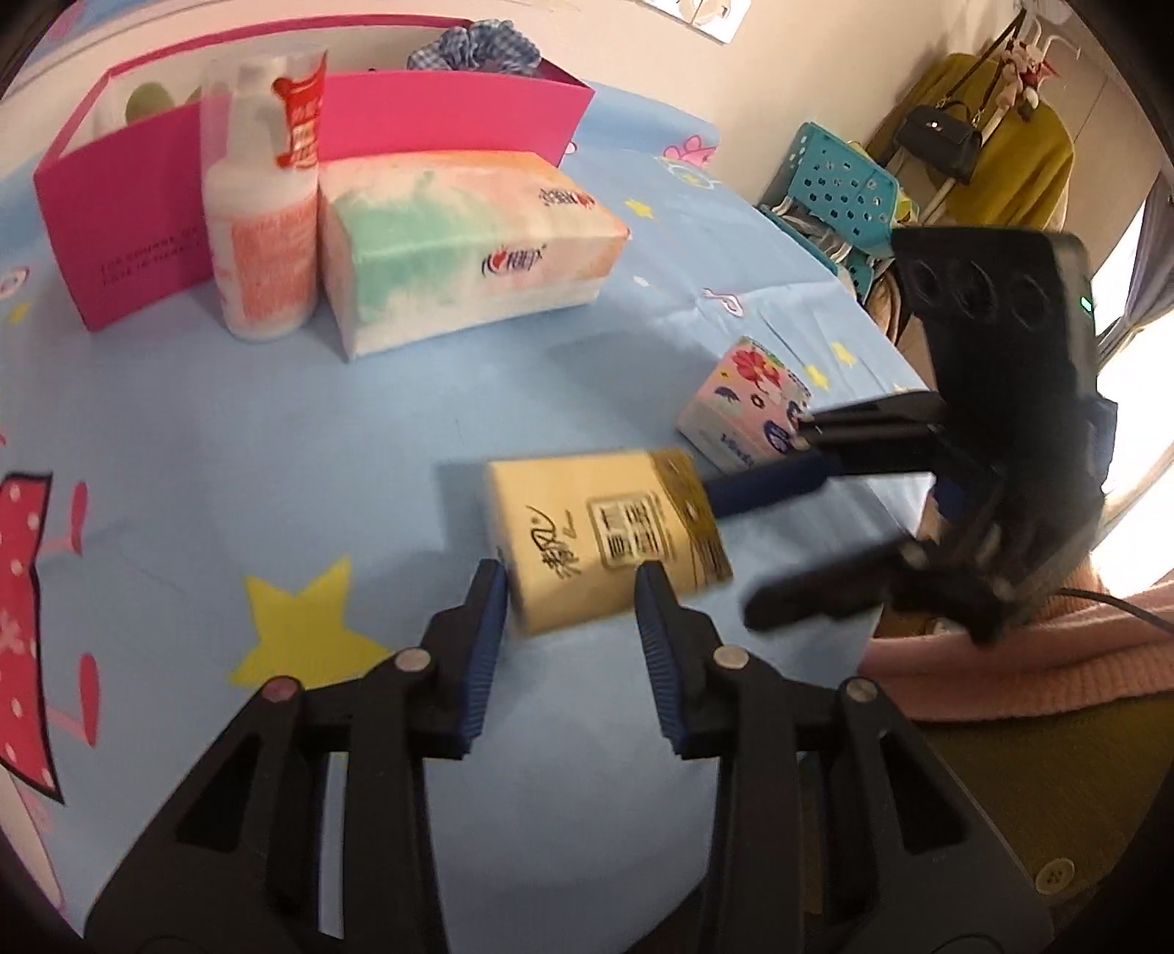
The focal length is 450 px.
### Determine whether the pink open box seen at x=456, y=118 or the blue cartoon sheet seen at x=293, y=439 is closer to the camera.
the blue cartoon sheet

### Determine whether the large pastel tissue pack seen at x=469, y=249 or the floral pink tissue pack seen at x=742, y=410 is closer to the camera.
the large pastel tissue pack

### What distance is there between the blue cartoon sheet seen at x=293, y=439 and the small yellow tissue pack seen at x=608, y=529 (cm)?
11.0 cm

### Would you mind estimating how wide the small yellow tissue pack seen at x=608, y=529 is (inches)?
1.9 in

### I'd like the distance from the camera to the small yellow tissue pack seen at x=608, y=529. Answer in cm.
13.0 cm

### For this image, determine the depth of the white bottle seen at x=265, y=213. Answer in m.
0.107 m

